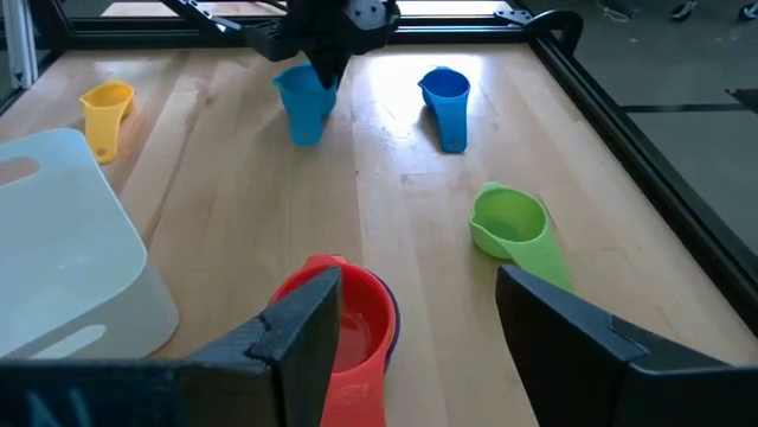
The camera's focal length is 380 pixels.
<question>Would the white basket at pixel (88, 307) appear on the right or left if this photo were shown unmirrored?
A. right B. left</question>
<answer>B. left</answer>
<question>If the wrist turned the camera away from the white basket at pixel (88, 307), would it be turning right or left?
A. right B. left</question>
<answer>A. right</answer>
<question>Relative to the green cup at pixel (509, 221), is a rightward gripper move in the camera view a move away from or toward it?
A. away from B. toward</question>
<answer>B. toward</answer>
